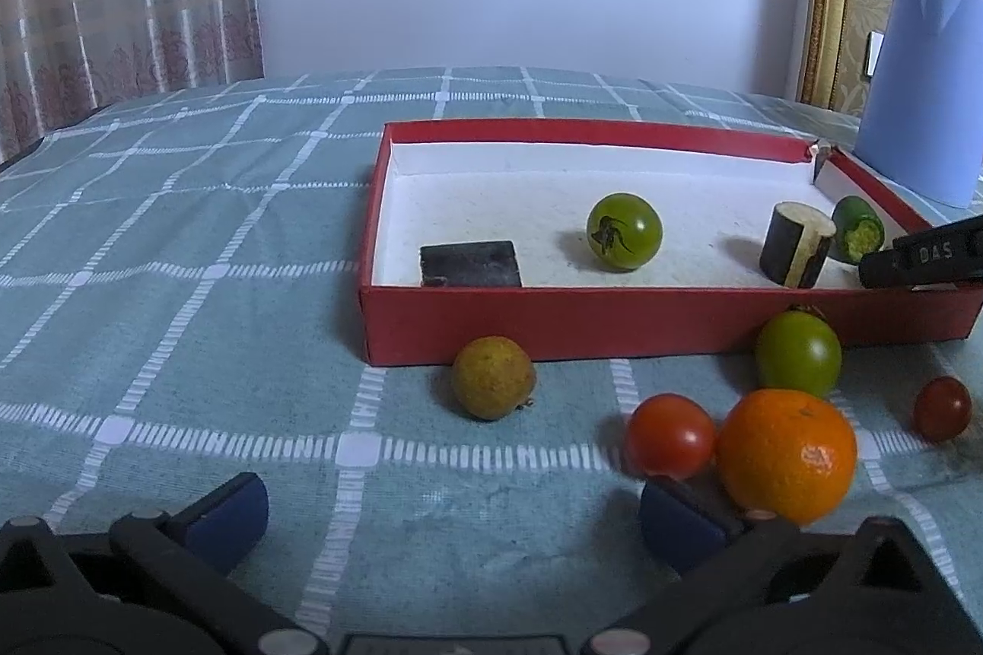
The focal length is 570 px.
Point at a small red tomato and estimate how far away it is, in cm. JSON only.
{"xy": [942, 408], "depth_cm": 15.5}
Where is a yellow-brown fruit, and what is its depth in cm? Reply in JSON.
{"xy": [493, 376], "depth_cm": 16.8}
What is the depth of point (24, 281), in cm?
25.4
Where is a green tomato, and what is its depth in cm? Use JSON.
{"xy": [798, 354], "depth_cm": 16.9}
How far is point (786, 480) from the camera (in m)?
0.13
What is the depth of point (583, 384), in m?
0.19
